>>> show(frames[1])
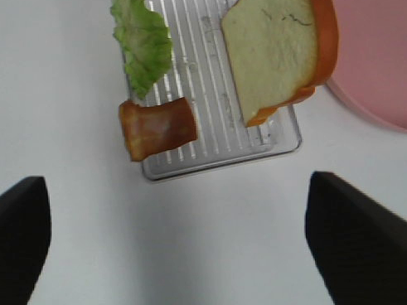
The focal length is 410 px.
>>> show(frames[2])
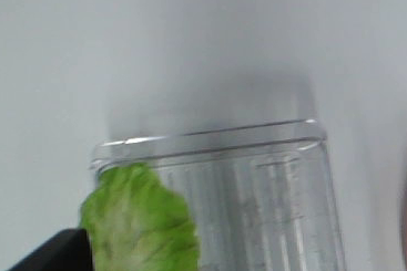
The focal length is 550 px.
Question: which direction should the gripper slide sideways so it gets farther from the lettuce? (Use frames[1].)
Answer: right

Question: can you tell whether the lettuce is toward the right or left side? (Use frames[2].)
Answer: left

